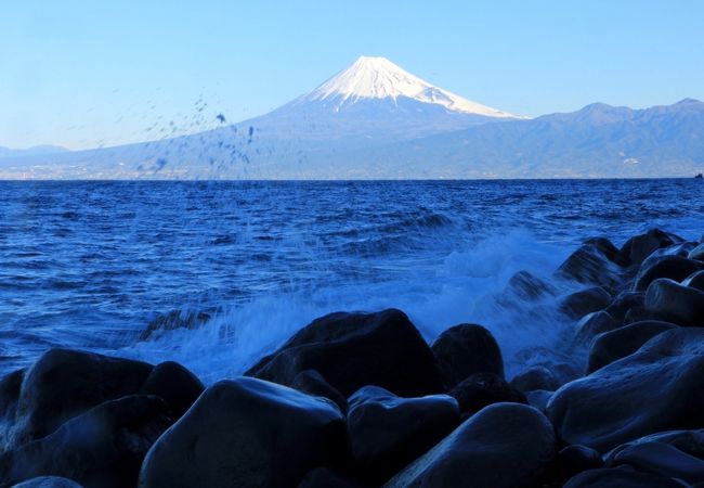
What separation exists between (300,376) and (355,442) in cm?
105

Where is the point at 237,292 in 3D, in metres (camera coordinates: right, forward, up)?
(-1.53, 11.70, -0.65)

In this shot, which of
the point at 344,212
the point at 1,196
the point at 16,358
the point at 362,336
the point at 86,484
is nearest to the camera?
the point at 86,484

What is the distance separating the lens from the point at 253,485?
10.8 ft

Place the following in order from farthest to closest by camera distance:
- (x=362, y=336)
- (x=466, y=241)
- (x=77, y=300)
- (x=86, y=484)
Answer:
(x=466, y=241) > (x=77, y=300) > (x=362, y=336) > (x=86, y=484)

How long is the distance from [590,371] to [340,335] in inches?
60.3

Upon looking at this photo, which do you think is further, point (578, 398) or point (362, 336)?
point (362, 336)

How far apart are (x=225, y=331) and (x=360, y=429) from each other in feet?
17.3

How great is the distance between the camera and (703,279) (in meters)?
6.67

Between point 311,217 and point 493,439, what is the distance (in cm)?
2676

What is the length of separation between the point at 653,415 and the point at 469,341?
2.20 meters

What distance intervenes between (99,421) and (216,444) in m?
0.92

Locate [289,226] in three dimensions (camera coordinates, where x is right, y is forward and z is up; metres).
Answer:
(-1.81, 25.30, 0.52)

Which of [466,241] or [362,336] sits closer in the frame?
[362,336]

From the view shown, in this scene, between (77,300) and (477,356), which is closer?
(477,356)

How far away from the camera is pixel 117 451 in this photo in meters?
3.88

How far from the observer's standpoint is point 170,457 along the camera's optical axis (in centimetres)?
338

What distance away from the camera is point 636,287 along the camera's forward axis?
8.21 meters

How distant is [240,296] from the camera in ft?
36.9

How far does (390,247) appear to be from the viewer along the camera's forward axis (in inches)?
666

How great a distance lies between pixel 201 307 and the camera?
405 inches

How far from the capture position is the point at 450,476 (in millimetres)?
2963

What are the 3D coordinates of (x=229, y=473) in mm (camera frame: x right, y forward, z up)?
(-462, 3281, -861)
